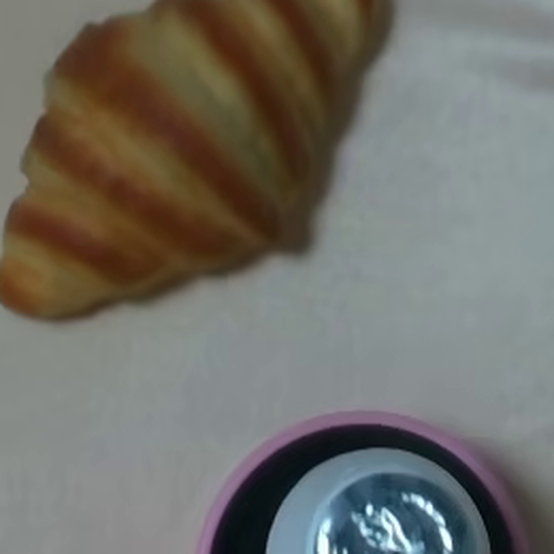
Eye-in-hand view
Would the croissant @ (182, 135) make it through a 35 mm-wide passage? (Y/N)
N
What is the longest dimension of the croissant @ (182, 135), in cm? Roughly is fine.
12
